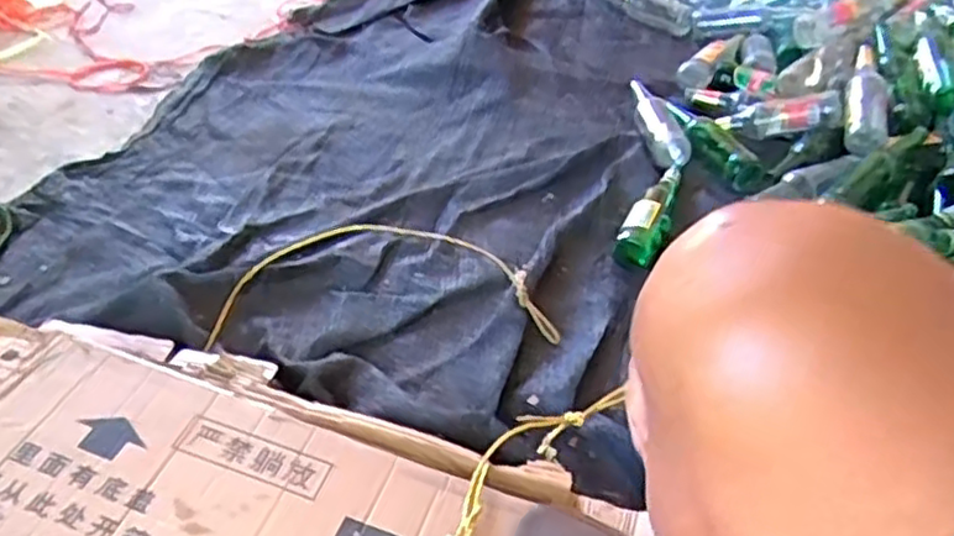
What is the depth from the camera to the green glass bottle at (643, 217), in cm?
127.9
